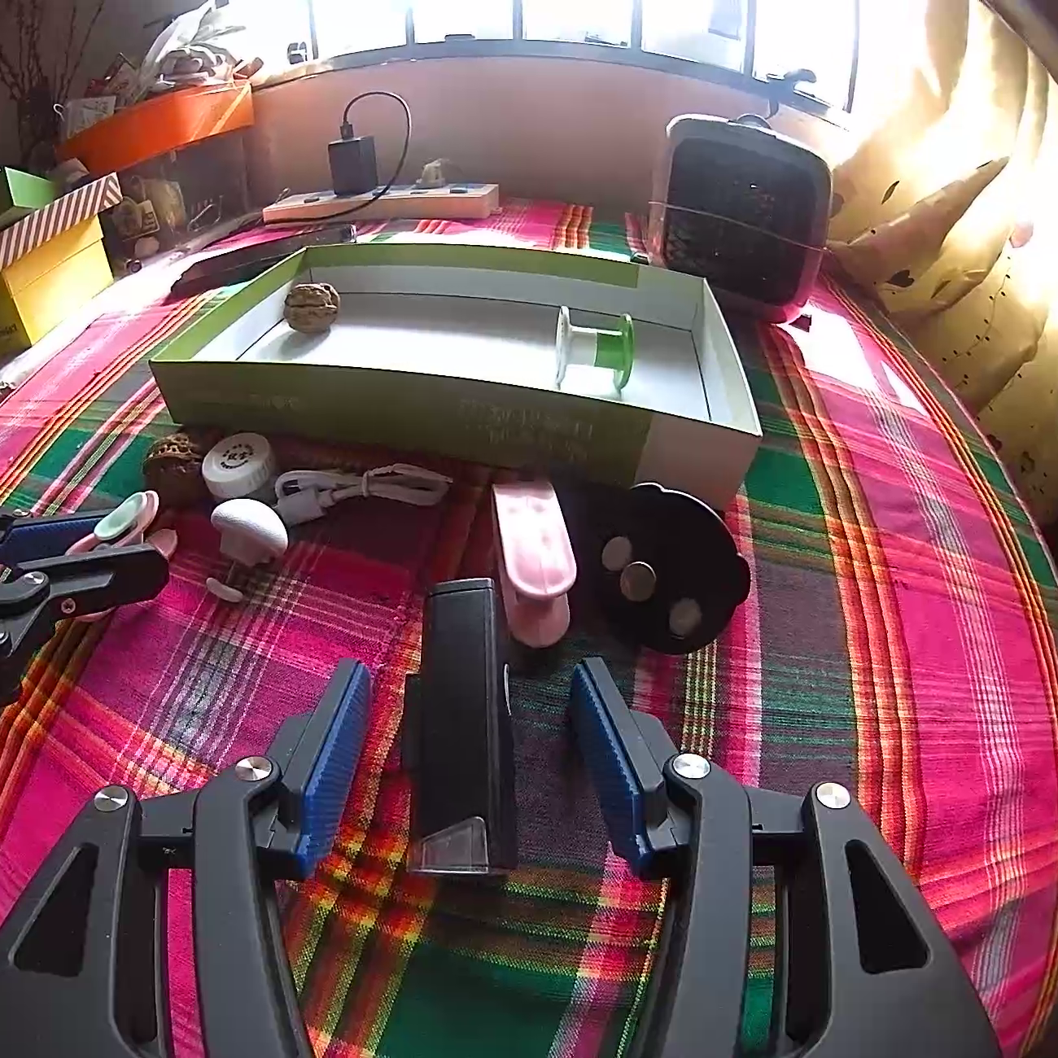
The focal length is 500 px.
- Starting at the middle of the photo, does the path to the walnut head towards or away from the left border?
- Towards
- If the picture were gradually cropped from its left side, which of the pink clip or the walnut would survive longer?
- The pink clip
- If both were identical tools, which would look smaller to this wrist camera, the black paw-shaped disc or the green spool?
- The green spool
